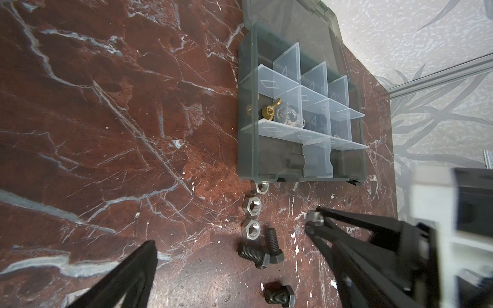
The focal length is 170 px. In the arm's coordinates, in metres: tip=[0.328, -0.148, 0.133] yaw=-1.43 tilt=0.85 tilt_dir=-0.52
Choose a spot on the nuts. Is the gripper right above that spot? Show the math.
Nuts: at (251, 205)
Where the gripper would land: (180, 218)
Error right in the picture ≈ 0.099 m
Error up in the picture ≈ 0.007 m
Picture right, in the arm's axes = (cos(yaw), sin(yaw)) = (cos(-1.43), sin(-1.43)) = (0.140, -0.990)
Picture up, in the arm's axes = (-sin(yaw), cos(yaw)) = (0.990, 0.140)
Move = error right * picture right + error up * picture up = 0.099 * (0.140, -0.990) + 0.007 * (0.990, 0.140) = (0.021, -0.097) m
New position = tip + move = (0.328, -0.148) + (0.021, -0.097) = (0.349, -0.245) m
Distance to move = sqrt(0.021^2 + (-0.097)^2) = 0.099 m
Lined up (within 0.02 m)? 0.099 >= 0.02, so no
